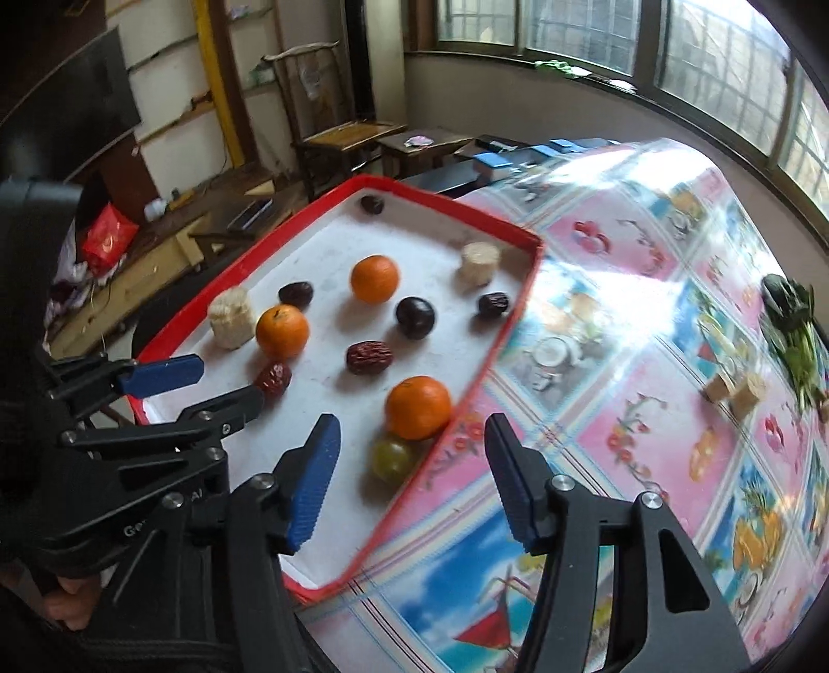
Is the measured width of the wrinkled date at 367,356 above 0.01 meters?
Yes.
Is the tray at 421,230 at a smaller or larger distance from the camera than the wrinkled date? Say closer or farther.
farther
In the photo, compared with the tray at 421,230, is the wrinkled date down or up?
down
